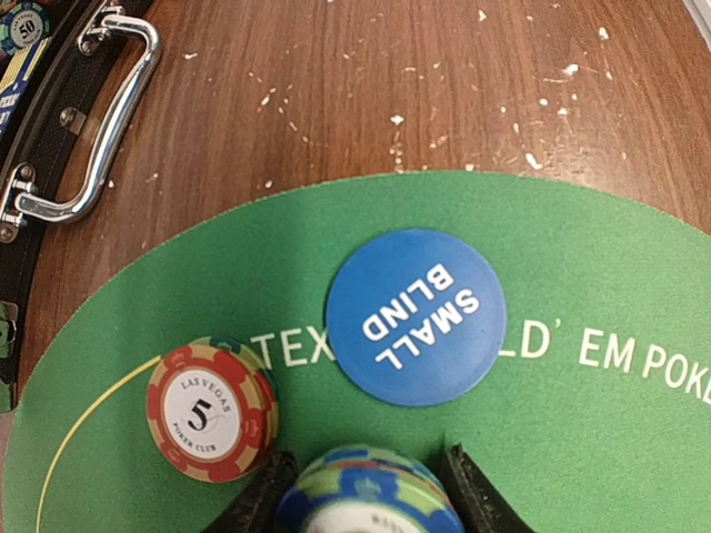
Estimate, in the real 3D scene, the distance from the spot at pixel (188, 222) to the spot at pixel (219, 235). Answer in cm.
1.7 cm

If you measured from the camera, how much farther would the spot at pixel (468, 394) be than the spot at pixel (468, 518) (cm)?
3.0 cm

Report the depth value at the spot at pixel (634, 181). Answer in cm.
10.0 cm

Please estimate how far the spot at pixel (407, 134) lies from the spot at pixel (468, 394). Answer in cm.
8.1 cm

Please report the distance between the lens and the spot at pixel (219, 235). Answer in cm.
11.4 cm

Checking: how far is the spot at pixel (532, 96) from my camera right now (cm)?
11.0 cm

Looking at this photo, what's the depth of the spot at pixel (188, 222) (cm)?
12.0 cm

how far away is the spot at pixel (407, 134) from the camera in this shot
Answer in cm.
11.4 cm

